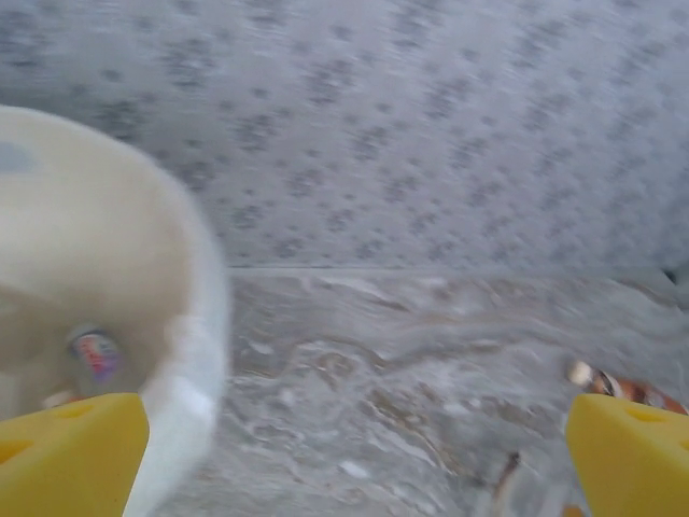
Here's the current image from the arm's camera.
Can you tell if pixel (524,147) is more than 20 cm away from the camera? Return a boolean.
true
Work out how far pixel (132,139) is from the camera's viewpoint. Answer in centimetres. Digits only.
38.8
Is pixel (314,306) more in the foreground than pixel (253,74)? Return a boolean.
false
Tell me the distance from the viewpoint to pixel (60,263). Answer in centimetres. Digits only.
36.1
